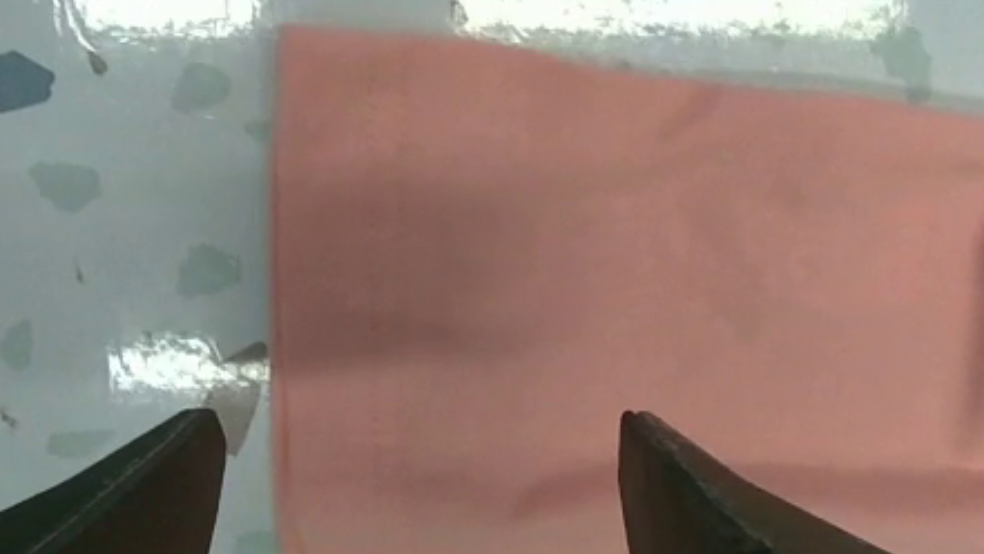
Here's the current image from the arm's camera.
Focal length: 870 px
The gap between the jaw tips and the cloth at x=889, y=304 is about 12.0cm.
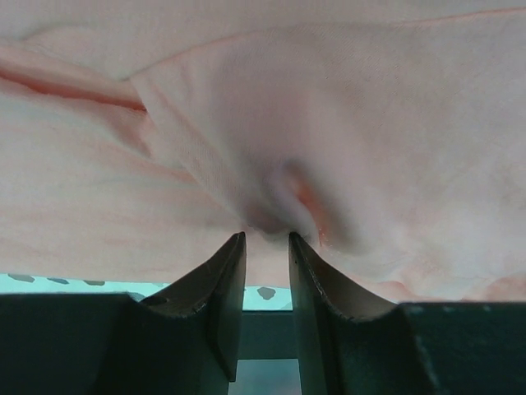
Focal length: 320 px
The gap between the jaw tips and the pink cloth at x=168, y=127 is about 6.8cm.
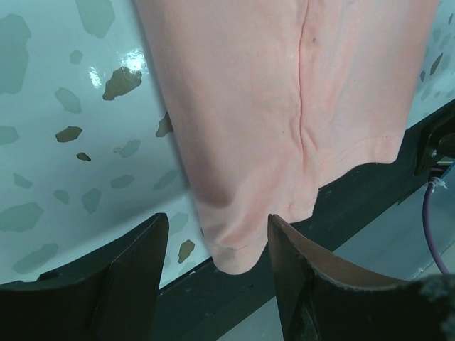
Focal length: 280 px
The gap between the jaw tips and the pink cloth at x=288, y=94 is about 9.1cm.
